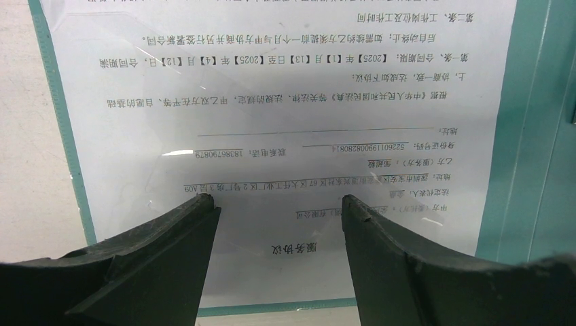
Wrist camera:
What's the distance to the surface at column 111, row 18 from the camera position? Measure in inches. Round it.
About 5 in
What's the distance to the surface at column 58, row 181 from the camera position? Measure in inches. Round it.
About 6 in
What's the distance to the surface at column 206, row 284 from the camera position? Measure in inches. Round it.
About 6 in
